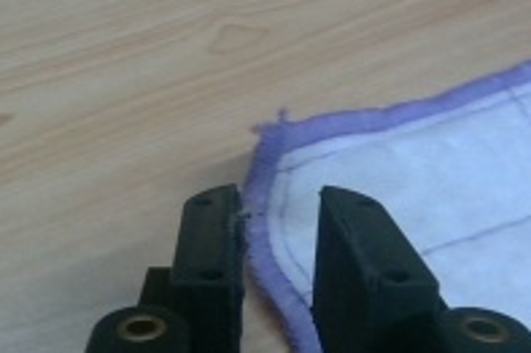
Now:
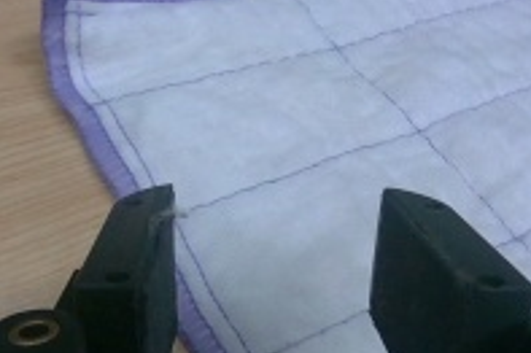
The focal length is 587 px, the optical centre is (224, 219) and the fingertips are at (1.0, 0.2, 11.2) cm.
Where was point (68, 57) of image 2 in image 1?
[270, 222]
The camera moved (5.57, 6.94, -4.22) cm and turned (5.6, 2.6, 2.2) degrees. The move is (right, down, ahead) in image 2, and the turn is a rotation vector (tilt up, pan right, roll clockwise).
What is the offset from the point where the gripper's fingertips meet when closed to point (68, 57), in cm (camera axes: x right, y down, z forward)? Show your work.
In image 1: (270, 222)
Lens distortion: small
Without the rotation = (270, 222) rotated by (-5.6, -2.6, -2.2) degrees = (245, 278)
Disparity in y = 278 - 57 = 221 px
Pixels from centre = 278 - 219 = 59 px
Depth = (focal length * move down - pixels from centre * move ahead) / disparity = (587 * 6.94 - 59 * (-4.22)) / 221 = (4073.78 - (-248.98)) / 221 = 4322.76 / 221 = 19.6 cm
Right of the camera = (x - centre x) * depth / focal length = (68 - 224) * 19.6 / 587 = -5.2 cm
Down from the camera = (y - centre y) * depth / focal length = (57 - 219) * 19.6 / 587 = -5.4 cm
Offset = (right, down, depth) - fingertips = (-5.2, -5.4, 19.6) - (1.0, 0.2, 11.2) = (-6.2, -5.6, 8.4) cm
Between the fingers? no
